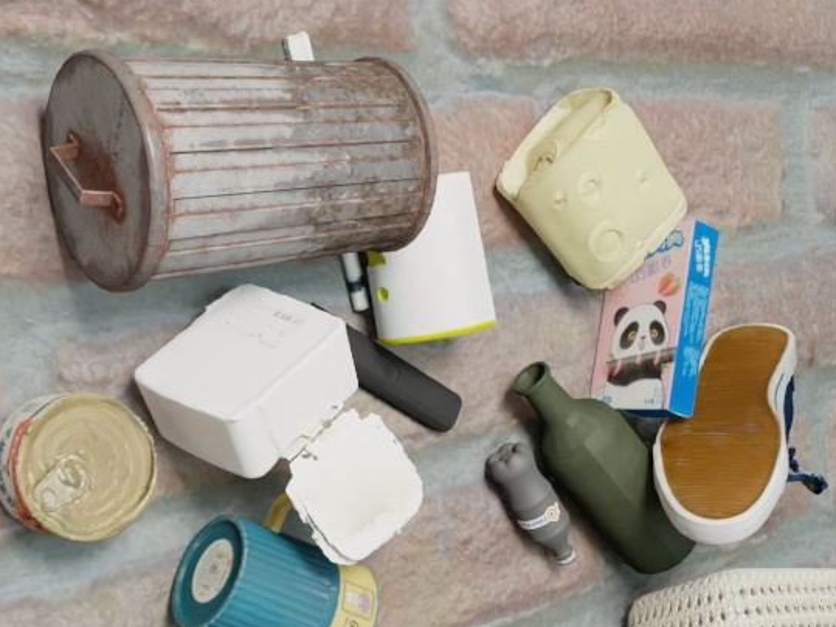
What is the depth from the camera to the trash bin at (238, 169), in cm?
83.9
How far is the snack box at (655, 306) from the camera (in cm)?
113.5
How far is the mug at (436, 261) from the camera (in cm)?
97.7
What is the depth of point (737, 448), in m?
1.103
